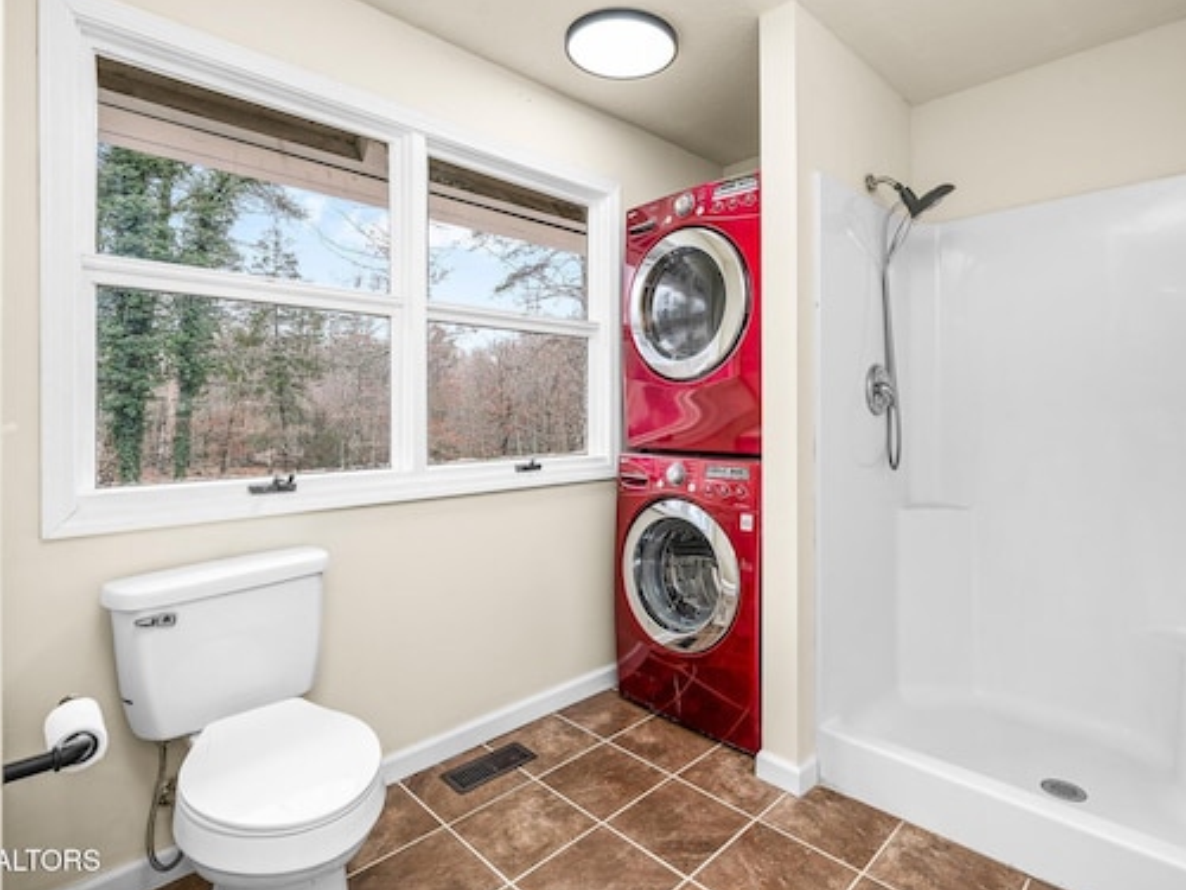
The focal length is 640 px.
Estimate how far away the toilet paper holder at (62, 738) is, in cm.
117.5
